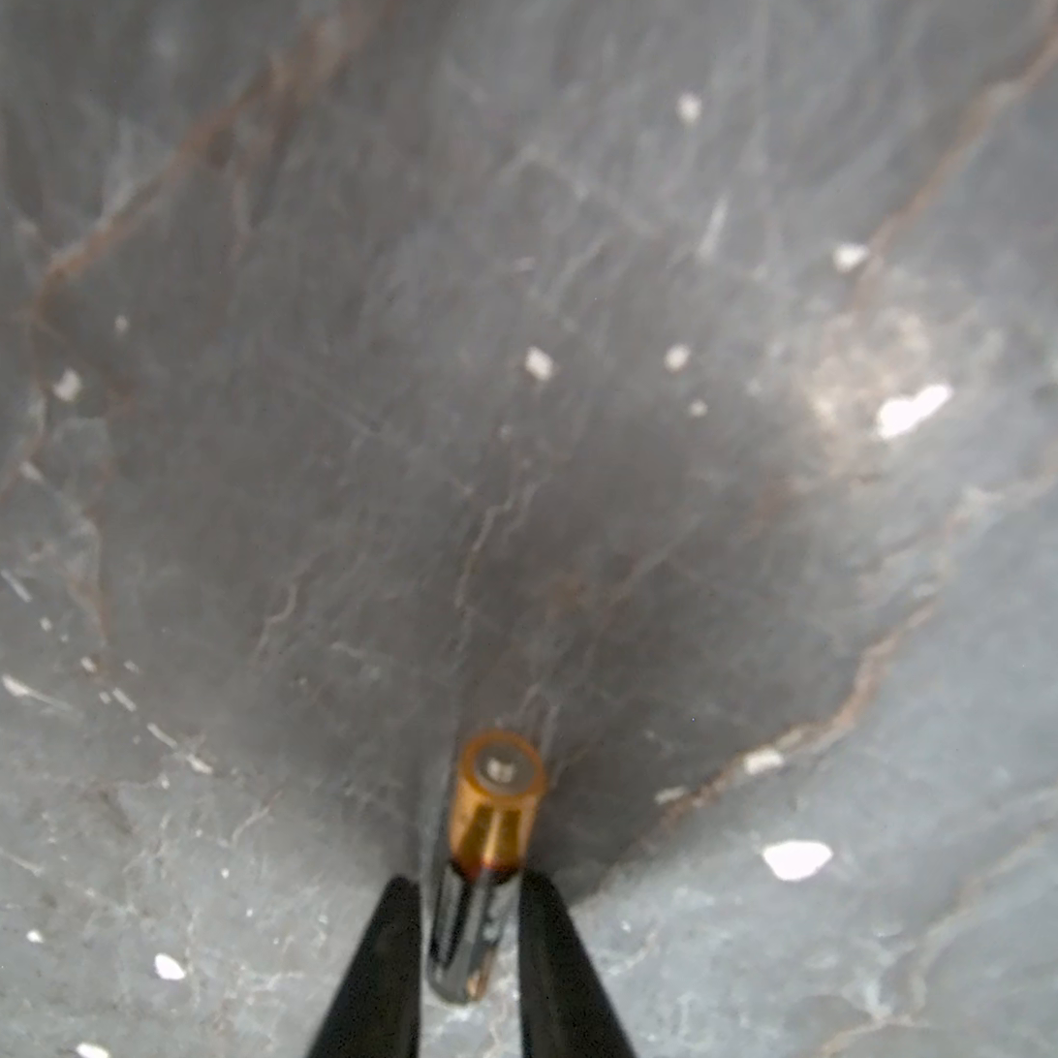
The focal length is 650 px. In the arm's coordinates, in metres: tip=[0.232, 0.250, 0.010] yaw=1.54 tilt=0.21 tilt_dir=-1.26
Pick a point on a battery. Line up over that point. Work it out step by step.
Battery: pixel (492, 829)
Where the gripper would land: (467, 888)
Gap right in the picture ≈ 0.003 m
Gap up in the picture ≈ 0.017 m
Picture right, in the arm's axes = (cos(yaw), sin(yaw)) = (cos(1.54), sin(1.54)) = (0.031, 1.000)
Picture up, in the arm's axes = (-sin(yaw), cos(yaw)) = (-1.000, 0.031)
Move = gap right × picture right + gap up × picture up = 0.003 × (0.031, 1.000) + 0.017 × (-1.000, 0.031) = (-0.017, 0.004) m
Target = tip + move = (0.232, 0.250) + (-0.017, 0.004) = (0.215, 0.254) m
Length of the move = √((-0.017)² + 0.004²) = 0.017 m
Already lined up (within 0.02 m)? 0.017 < 0.02, so yes
